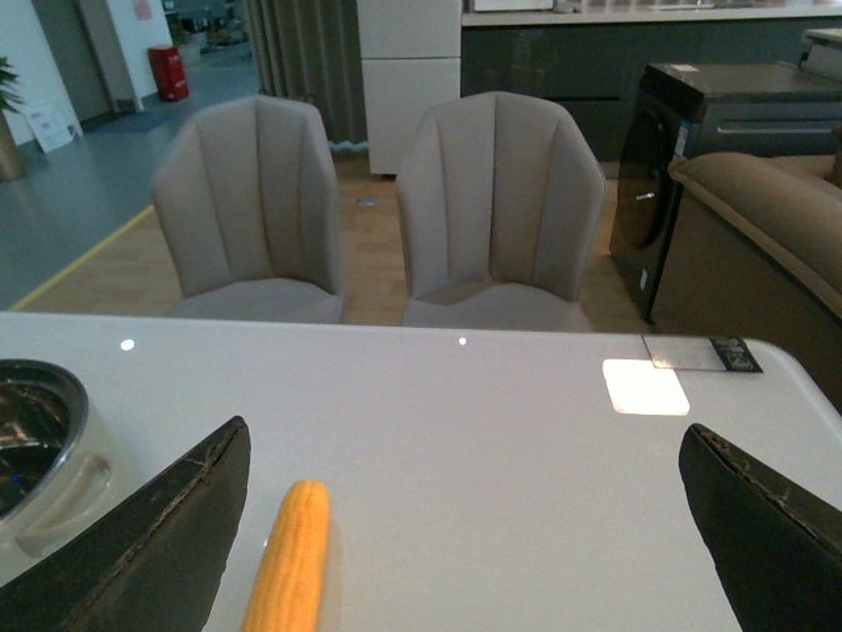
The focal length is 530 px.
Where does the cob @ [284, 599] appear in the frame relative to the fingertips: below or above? Below.
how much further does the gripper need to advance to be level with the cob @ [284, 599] Approximately 15.0 cm.
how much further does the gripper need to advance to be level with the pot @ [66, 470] Approximately 19.3 cm.
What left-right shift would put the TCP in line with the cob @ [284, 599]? Left 10.8 cm.
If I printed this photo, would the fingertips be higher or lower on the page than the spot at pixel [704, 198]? Lower.
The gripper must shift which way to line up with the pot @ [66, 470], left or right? Left.
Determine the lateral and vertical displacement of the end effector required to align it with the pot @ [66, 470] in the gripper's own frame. Left 26.4 cm; down 21.0 cm.
